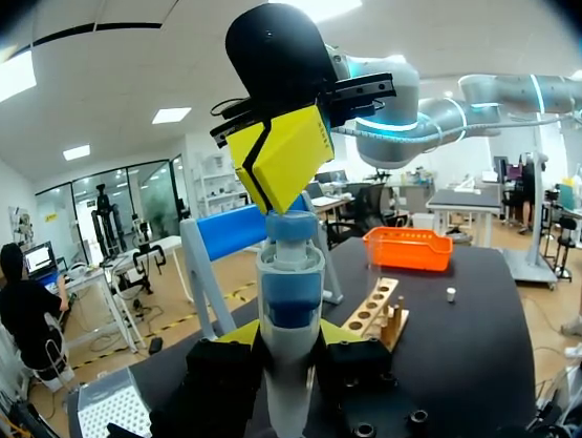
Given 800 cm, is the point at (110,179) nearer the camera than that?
yes

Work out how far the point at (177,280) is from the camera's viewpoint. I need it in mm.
2764 mm

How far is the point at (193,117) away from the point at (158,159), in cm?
233.3 cm

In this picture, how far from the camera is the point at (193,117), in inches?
145.1 in

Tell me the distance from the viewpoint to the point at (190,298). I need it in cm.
211.3 cm

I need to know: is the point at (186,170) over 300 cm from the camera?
yes

